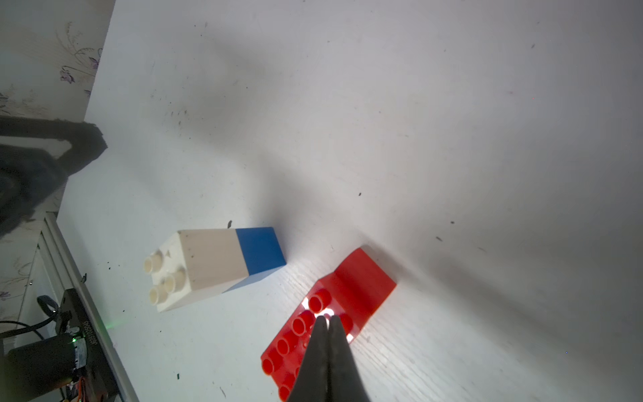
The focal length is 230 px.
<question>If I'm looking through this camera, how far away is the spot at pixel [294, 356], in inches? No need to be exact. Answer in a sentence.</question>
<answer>The spot at pixel [294, 356] is at a depth of 5 inches.</answer>
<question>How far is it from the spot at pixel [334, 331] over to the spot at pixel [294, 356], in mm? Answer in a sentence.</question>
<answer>The segment joining the spot at pixel [334, 331] and the spot at pixel [294, 356] has a length of 56 millimeters.</answer>
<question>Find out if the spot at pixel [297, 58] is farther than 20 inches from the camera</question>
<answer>Nope.</answer>
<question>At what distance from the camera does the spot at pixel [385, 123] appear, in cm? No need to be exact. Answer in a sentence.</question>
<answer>The camera sees the spot at pixel [385, 123] at a depth of 15 centimeters.</answer>
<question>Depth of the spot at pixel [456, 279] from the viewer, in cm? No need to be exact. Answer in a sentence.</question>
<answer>Measured from the camera, the spot at pixel [456, 279] is 12 centimeters away.</answer>
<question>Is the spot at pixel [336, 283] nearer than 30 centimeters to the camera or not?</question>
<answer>Yep.</answer>
